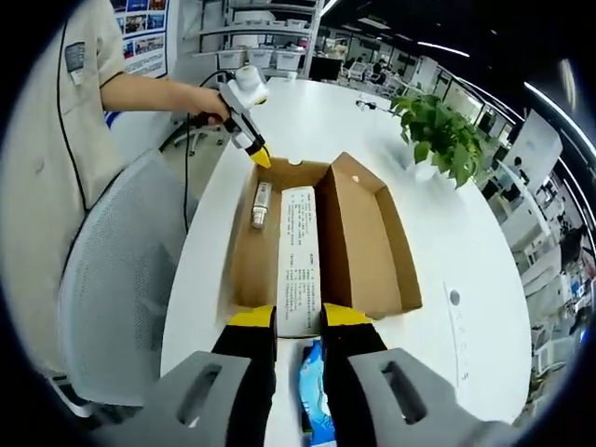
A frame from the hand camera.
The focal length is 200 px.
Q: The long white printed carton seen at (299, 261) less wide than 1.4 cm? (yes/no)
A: no
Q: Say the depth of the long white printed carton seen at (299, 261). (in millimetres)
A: 131 mm
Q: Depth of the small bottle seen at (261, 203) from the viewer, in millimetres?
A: 377 mm
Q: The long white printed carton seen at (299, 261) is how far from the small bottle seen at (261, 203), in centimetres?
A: 26.4 cm
